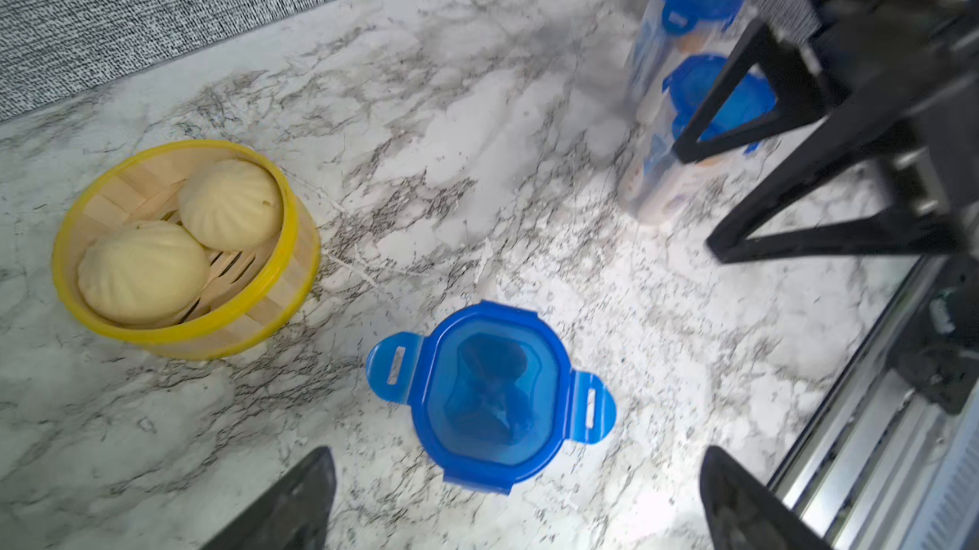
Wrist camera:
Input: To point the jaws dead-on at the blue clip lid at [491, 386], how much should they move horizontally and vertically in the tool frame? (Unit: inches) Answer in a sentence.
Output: In the end effector's frame, pointing the fingers straight at the blue clip lid at [491, 386] calls for a shift of 0.3 inches to the left and 2.2 inches down.
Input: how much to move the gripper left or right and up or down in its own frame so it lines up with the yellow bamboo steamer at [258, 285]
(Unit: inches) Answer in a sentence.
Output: The in-plane displacement from the gripper axis to the yellow bamboo steamer at [258, 285] amounts to 7.2 inches to the left and 2.3 inches down.
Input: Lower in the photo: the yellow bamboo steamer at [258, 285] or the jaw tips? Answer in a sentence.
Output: In the photo, the jaw tips appear lower than the yellow bamboo steamer at [258, 285].
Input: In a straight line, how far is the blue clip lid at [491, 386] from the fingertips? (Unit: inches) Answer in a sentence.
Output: The straight-line distance between the gripper tips and the blue clip lid at [491, 386] is 3.8 inches.
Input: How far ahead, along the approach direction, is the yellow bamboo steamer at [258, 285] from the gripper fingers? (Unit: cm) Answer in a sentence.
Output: In the pointing direction, the distance still to close between the jaws and the yellow bamboo steamer at [258, 285] is 17.4 centimetres.
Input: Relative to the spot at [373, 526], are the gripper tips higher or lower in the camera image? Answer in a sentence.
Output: In the camera image, the gripper tips appear higher than the spot at [373, 526].
